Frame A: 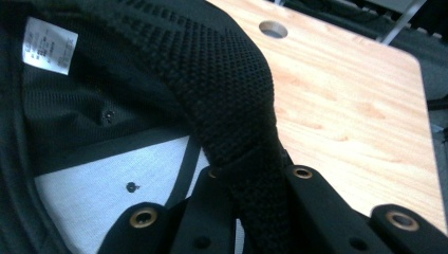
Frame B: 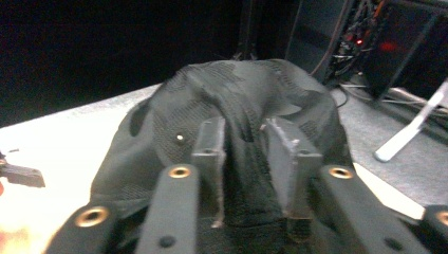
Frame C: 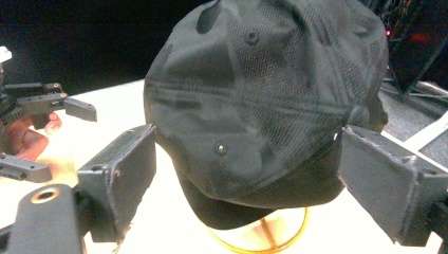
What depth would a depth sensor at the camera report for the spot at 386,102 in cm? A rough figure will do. 157
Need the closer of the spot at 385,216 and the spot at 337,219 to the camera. spot at 385,216
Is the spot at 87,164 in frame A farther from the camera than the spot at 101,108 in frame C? No
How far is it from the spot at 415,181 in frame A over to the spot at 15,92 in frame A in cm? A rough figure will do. 41
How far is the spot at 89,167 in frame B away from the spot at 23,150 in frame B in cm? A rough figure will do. 13
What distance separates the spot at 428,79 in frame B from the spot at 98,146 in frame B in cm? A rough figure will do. 199
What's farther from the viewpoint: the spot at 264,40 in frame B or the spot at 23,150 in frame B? spot at 264,40 in frame B
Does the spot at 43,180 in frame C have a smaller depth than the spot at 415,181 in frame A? Yes
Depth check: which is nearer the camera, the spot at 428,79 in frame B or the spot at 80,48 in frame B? spot at 80,48 in frame B
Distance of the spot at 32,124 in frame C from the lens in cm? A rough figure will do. 29
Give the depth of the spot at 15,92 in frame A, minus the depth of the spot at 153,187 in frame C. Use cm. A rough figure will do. -12
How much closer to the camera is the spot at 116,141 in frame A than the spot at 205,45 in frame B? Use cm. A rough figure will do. 111
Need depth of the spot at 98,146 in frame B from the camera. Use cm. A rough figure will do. 43
